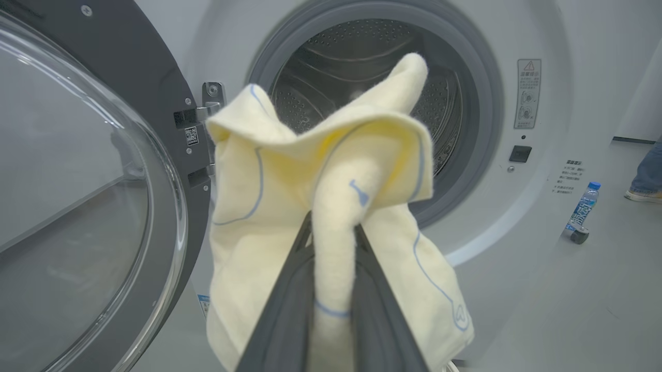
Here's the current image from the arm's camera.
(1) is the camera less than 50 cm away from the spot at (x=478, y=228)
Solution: Yes.
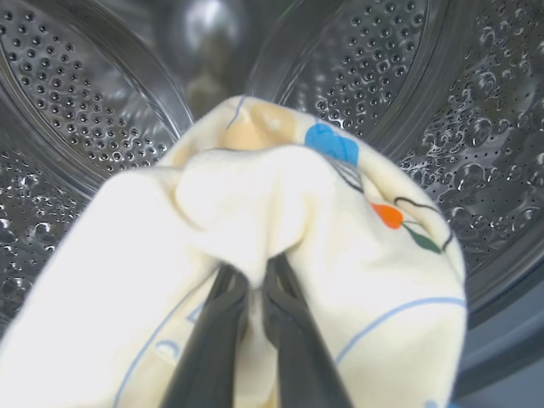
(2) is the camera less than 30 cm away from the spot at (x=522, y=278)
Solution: Yes.
